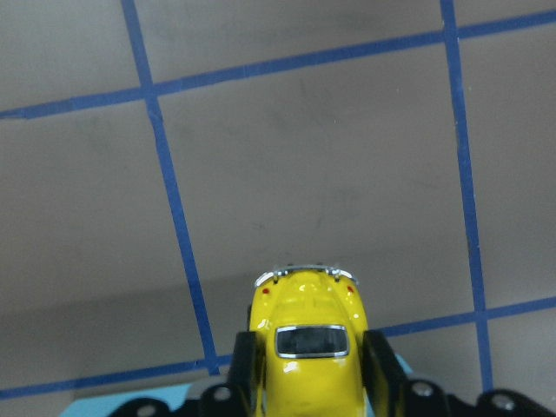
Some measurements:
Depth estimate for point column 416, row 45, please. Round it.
12 inches
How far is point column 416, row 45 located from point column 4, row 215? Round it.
14 inches
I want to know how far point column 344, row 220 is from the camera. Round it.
13 inches
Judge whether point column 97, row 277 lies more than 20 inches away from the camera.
no
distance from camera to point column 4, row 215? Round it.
13 inches
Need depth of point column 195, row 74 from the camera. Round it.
12 inches
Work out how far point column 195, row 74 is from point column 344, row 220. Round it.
7 inches
